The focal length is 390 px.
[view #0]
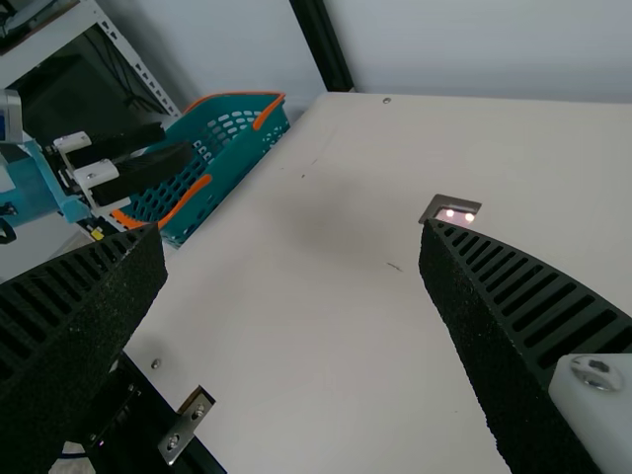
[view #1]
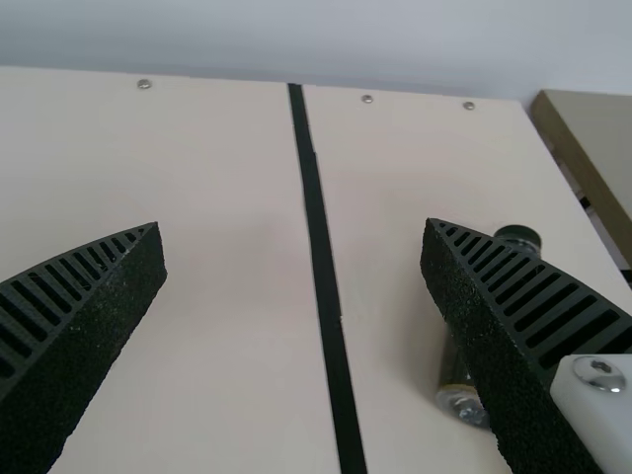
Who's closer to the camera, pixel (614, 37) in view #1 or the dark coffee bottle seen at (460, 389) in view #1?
the dark coffee bottle seen at (460, 389) in view #1

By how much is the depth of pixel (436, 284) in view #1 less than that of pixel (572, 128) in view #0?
37.1 centimeters

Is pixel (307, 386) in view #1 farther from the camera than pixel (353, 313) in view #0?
no

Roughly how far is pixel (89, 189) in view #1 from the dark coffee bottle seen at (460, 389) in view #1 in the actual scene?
around 33.8 centimeters

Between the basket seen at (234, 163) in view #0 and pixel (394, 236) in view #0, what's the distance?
around 34.6 centimeters

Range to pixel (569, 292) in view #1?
around 7.8 centimeters

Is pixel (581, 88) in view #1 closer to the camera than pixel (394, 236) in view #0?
no

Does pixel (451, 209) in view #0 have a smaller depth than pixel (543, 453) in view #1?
no

